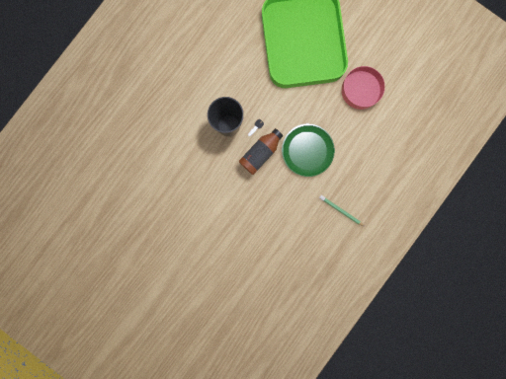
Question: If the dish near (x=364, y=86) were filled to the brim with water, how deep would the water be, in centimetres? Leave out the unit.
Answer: 2.7

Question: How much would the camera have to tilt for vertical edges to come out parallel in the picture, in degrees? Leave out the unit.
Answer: 88

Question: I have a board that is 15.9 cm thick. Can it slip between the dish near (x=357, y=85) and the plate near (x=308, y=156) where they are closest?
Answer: No.

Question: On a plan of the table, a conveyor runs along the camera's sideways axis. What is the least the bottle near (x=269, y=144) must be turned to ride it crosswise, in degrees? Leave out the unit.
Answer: 43

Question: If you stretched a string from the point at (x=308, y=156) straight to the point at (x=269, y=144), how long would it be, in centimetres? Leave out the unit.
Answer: 12.0

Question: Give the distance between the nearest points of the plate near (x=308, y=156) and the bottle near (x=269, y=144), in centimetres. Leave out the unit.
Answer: 1.1

